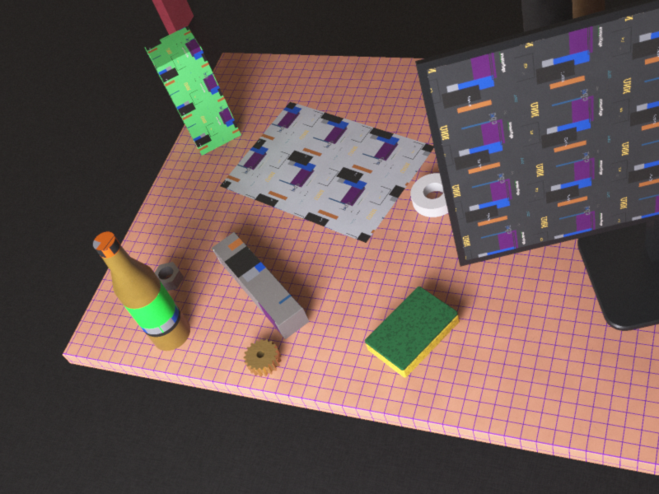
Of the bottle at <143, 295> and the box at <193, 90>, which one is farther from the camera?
the box
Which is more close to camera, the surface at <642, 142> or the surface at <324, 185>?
the surface at <642, 142>
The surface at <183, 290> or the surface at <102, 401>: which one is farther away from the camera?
the surface at <102, 401>
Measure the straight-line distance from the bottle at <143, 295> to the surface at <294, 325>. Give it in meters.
0.21 meters
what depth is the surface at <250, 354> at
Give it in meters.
1.24 meters
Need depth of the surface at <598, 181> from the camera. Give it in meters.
1.03 meters
